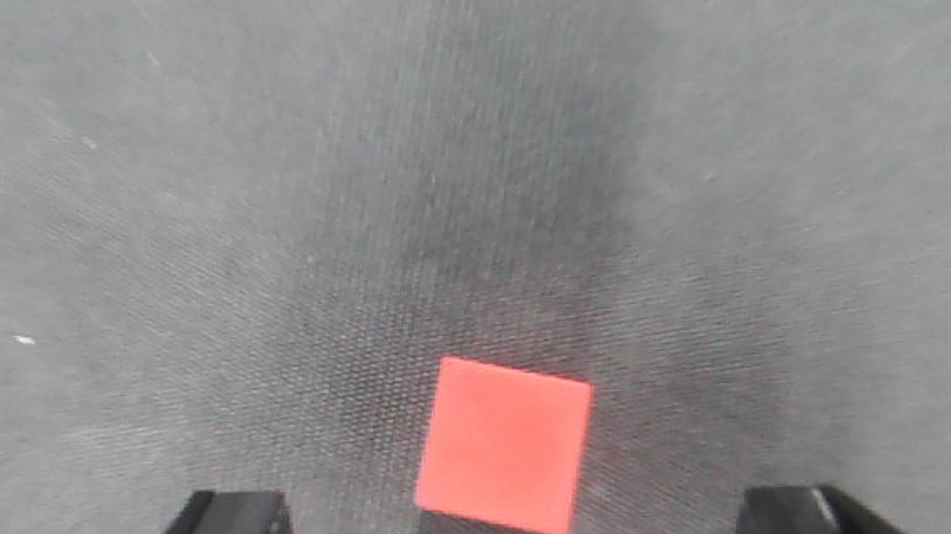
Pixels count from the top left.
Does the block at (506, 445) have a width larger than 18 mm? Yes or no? yes
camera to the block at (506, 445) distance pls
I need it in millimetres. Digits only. 182
